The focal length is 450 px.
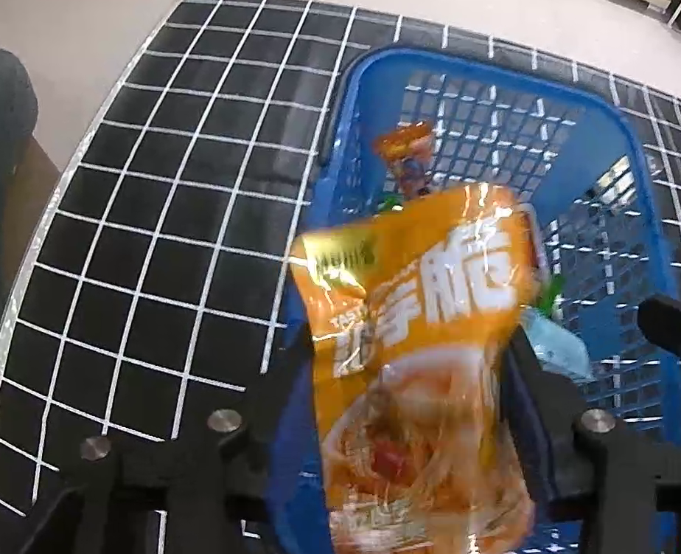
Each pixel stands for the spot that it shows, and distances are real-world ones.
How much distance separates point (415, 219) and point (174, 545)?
0.290 feet

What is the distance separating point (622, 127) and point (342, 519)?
0.25 meters

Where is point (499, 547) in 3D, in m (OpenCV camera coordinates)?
(0.038, 0.074, 0.099)

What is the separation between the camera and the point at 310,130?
357mm

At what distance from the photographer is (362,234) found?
0.387 feet

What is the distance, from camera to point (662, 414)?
16.0cm

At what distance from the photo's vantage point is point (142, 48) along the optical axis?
1.277 ft

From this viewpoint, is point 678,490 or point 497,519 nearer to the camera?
point 678,490

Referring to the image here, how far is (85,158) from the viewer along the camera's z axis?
336 millimetres

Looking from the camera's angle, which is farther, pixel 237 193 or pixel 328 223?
pixel 237 193

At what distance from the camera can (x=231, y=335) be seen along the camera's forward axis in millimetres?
292

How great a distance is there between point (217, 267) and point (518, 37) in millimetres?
1162

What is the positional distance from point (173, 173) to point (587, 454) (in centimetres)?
33.8

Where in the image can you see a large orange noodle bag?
[424, 334]

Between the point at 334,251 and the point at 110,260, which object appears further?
the point at 110,260

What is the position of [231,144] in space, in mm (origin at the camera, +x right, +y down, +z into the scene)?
(-91, -103, 347)

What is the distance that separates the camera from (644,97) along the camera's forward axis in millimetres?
407

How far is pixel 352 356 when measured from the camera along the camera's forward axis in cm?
11.5
